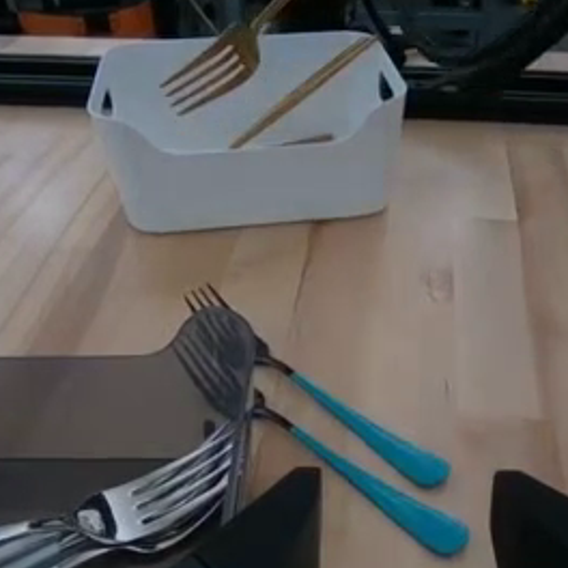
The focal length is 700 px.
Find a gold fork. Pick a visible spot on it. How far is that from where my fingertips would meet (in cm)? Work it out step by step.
Where the fingertips would meet: pixel (417, 511), depth ≈ 11.0 cm
Gold fork: pixel (222, 67), depth ≈ 47.3 cm
Forward = object depth − fingertip depth = 47.3 − 11.0 = 36.3 cm
Right of the fingertips ≈ -9.9 cm
Down from the fingertips ≈ -23.8 cm
Distance = √(forward² + right² + down²) = √(36.3² + (-9.9)² + (-23.8)²) = 44.5 cm
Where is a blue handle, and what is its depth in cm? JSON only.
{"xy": [407, 457], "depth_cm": 31.5}
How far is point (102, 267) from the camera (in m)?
0.429
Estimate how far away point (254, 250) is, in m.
0.444
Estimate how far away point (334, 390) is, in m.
0.352
